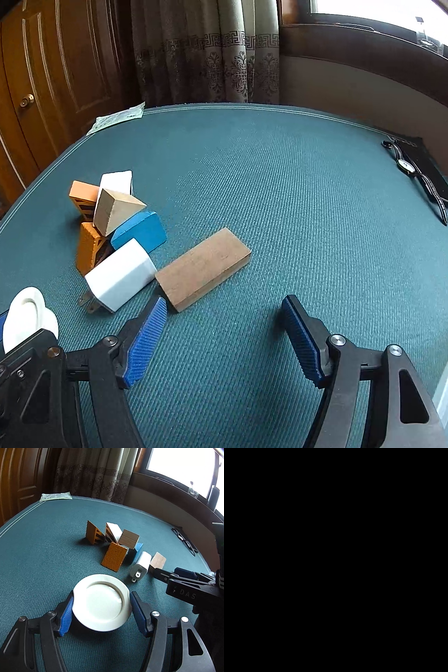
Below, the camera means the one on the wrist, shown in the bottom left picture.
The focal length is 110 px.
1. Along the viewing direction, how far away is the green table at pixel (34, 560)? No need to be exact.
The green table at pixel (34, 560) sits about 138 millimeters away.
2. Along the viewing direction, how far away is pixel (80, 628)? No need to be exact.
Pixel (80, 628) sits about 96 millimeters away.
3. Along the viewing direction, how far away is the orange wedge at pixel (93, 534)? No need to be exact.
The orange wedge at pixel (93, 534) sits about 185 millimeters away.
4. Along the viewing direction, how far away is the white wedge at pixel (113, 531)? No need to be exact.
The white wedge at pixel (113, 531) sits about 189 millimeters away.
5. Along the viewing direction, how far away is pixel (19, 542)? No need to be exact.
Pixel (19, 542) sits about 151 millimeters away.
